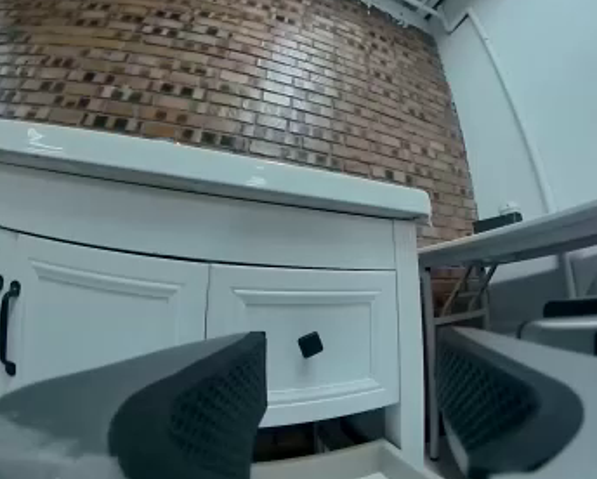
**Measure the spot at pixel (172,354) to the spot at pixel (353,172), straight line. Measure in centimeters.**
About 97.9 cm apart.

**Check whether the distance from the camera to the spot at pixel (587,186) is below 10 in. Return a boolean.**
False

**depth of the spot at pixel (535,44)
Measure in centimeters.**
70.0 cm, roughly.

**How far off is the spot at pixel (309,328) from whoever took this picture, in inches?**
Roughly 14.7 in.

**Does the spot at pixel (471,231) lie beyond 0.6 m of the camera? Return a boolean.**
True

